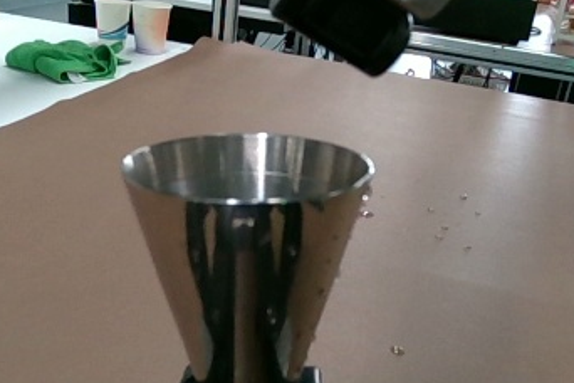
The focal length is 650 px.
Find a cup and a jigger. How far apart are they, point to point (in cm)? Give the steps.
Cup: pixel (150, 14), depth ≈ 117.7 cm
Jigger: pixel (247, 215), depth ≈ 11.1 cm
Gap across the image ≈ 39.5 cm
Depth gap = 117.7 - 11.1 = 106.6 cm
Total distance = √(gap across the image² + depth gap²) = √(39.5² + 106.6²) = 113.7 cm
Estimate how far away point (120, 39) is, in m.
1.203
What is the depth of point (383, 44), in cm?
20.6
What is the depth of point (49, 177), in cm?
62.2
